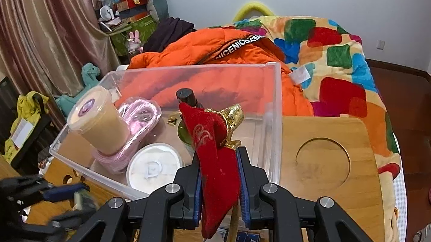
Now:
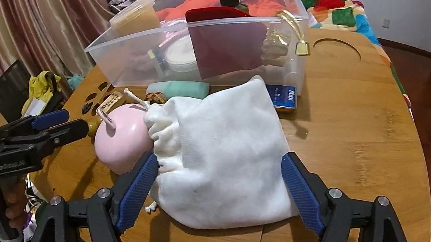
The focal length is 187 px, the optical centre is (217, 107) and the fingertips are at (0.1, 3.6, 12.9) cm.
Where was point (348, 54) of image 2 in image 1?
[335, 165]
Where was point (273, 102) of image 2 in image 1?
out of view
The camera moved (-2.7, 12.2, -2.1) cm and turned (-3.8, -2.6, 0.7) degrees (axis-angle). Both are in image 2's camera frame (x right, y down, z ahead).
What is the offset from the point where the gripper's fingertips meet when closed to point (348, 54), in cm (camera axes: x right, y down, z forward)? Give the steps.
Match in image 1: (335, 165)
Lens distortion: too large to triangulate
Depth: about 19.3 cm
Right of the camera: about 17.0 cm
Down from the camera: about -6.9 cm
Offset = (right, down, depth) - fingertips = (17.0, -6.9, 19.3) - (0.1, 3.6, 12.9) = (16.9, -10.5, 6.4) cm
Between the fingers? no
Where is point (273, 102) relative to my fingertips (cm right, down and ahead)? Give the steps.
Match in image 1: out of view, so can't triangulate
Depth: about 15.2 cm
Right of the camera = (x - centre x) * depth / focal length = (273 - 217) * 15.2 / 187 = 4.6 cm
Down from the camera = (y - centre y) * depth / focal length = (102 - 107) * 15.2 / 187 = -0.4 cm
Offset = (right, down, depth) - fingertips = (4.6, -0.4, 15.2) - (0.1, 3.6, 12.9) = (4.5, -4.0, 2.3) cm
Between the fingers? no
